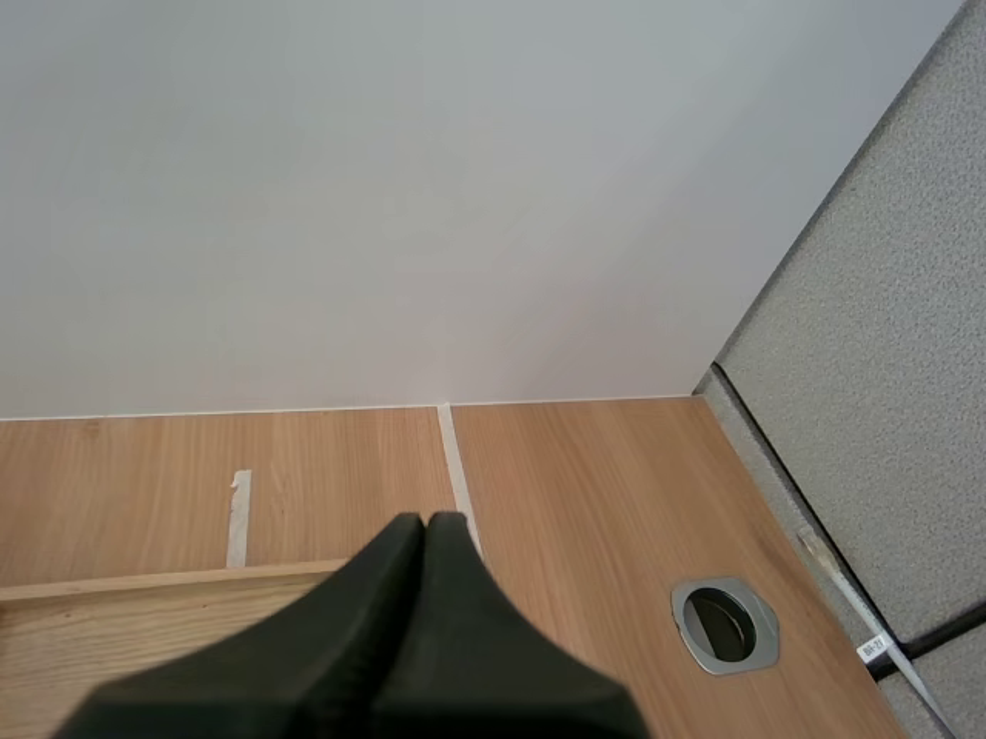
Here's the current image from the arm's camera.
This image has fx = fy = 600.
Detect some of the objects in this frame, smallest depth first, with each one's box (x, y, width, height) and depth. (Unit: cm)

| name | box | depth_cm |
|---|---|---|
| wooden tray | [0, 560, 344, 179] | 34.3 |
| white tape strip | [857, 631, 33, 34] | 40.8 |
| white cable | [798, 527, 160, 212] | 42.2 |
| white tape strip | [226, 470, 25, 98] | 43.1 |
| white tape strip | [436, 403, 46, 154] | 48.6 |

